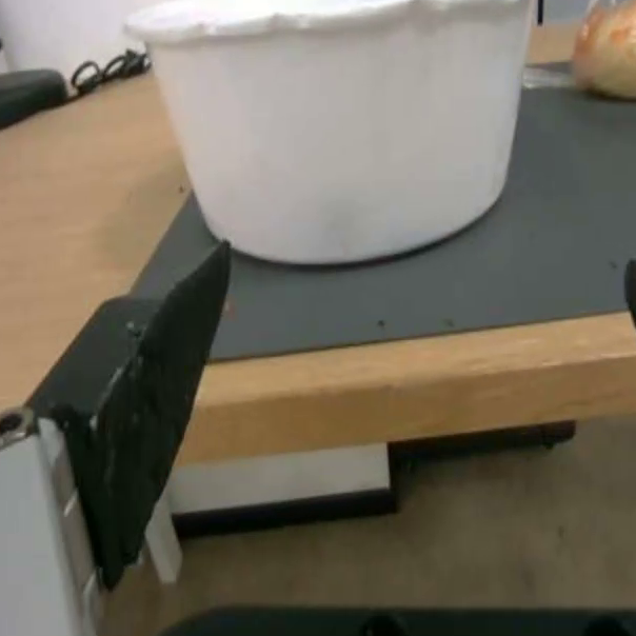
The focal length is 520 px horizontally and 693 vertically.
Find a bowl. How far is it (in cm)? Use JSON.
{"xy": [344, 103], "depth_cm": 21.4}
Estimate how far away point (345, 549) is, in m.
1.102
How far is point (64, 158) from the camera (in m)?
0.454
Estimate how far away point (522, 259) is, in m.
0.250
